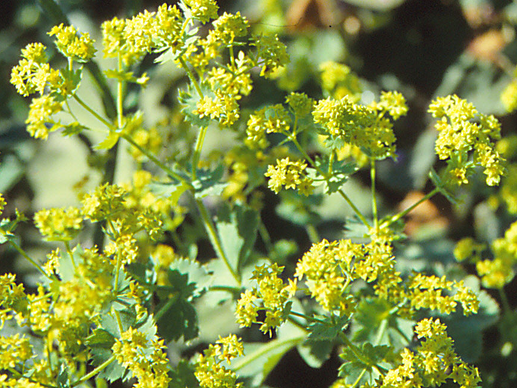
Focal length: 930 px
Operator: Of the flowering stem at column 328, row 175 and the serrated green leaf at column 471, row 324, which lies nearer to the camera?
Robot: the flowering stem
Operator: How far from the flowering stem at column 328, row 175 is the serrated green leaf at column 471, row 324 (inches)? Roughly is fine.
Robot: roughly 3 inches
